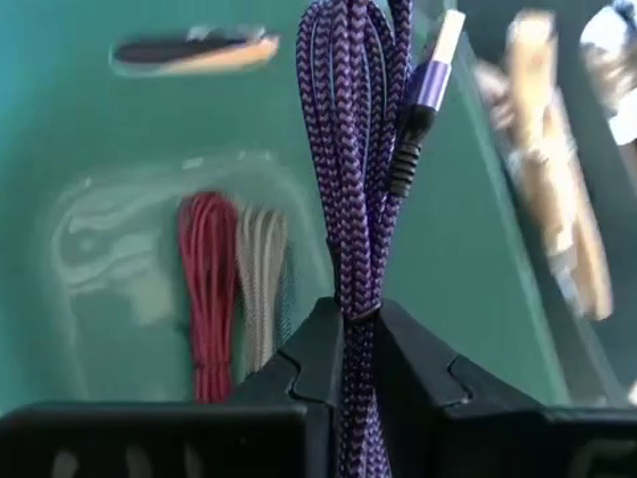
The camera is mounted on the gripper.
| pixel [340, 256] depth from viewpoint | 9.9 centimetres |
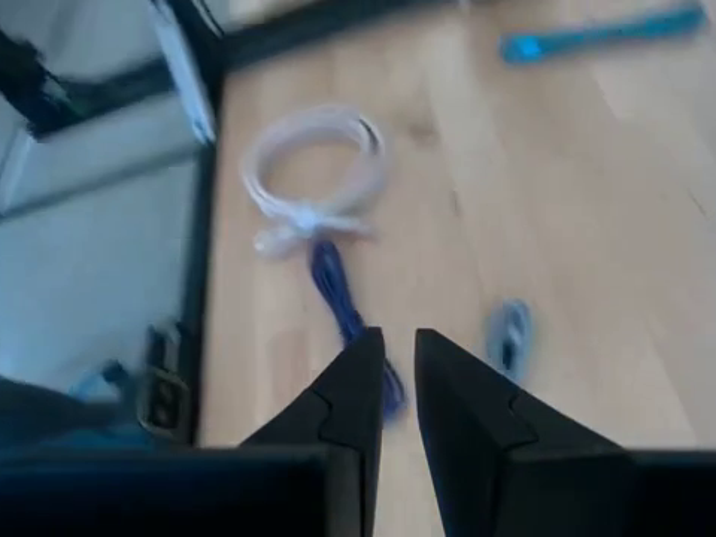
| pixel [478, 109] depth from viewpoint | 45.1 centimetres |
